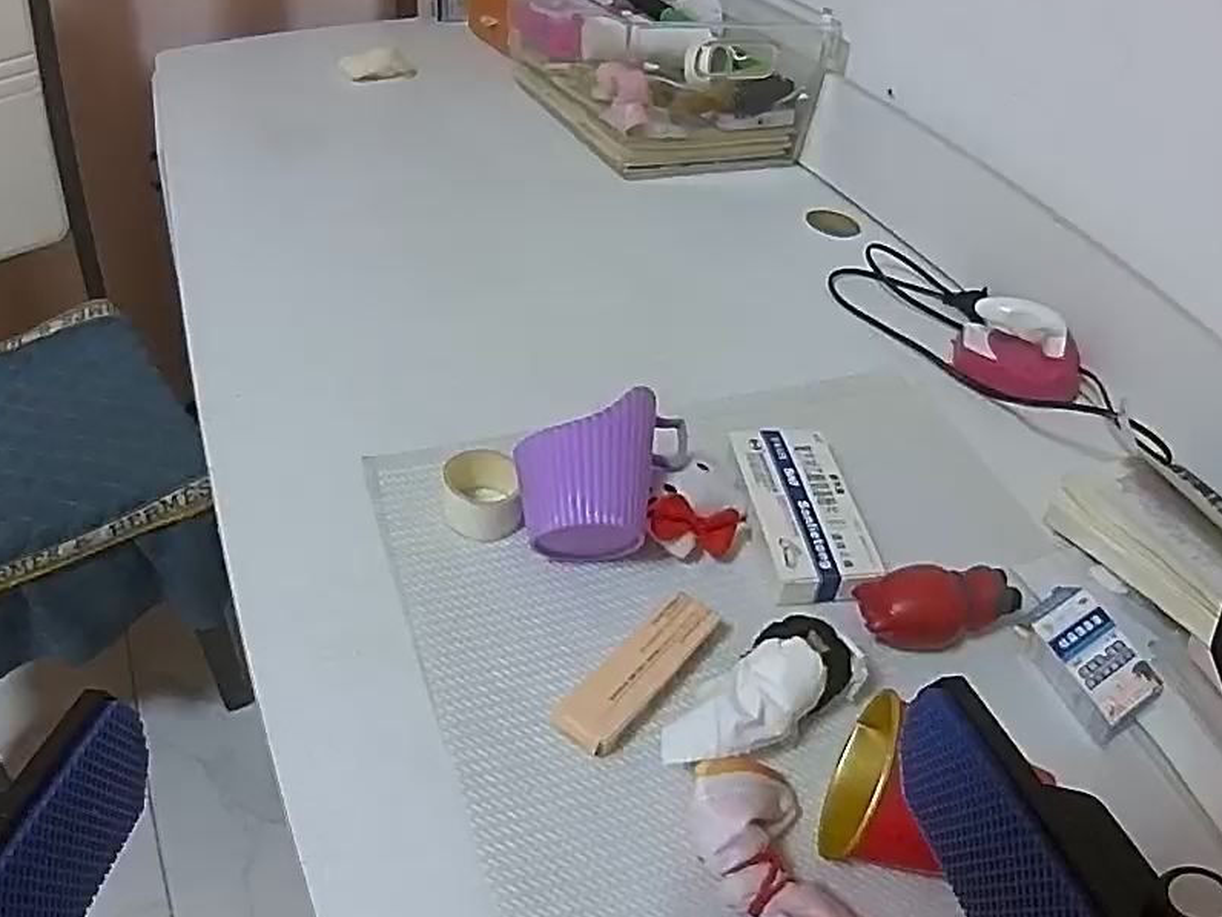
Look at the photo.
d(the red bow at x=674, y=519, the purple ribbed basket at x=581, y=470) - 5.7 centimetres.
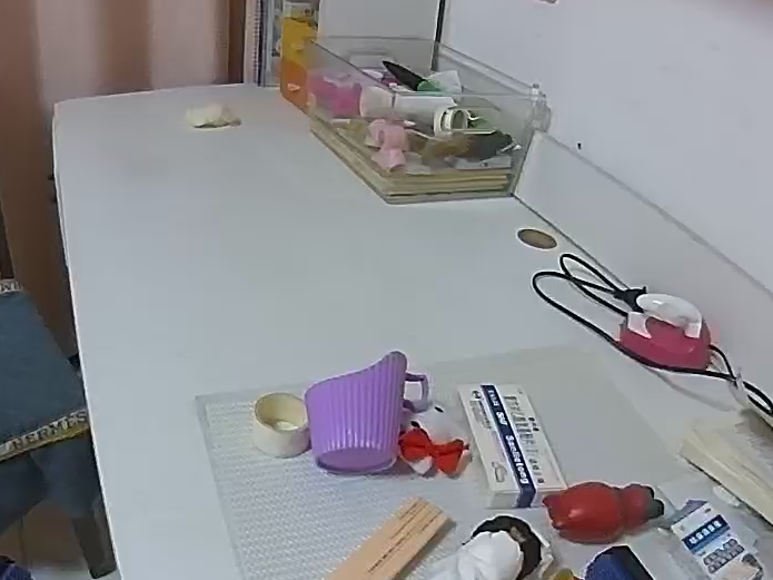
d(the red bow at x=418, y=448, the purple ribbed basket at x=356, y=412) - 5.6 centimetres.
